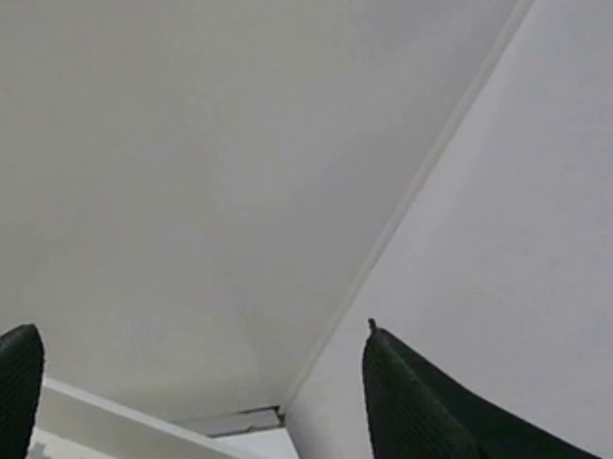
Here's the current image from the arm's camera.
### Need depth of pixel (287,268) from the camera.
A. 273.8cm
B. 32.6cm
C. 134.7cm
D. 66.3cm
D

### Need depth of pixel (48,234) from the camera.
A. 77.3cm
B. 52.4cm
B

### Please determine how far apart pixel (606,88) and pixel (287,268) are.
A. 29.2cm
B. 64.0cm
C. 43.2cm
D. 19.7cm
A

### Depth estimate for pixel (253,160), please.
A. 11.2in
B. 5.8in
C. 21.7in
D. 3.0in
C

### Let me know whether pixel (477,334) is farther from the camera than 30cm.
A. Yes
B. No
A

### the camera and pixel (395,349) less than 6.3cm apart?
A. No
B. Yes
A

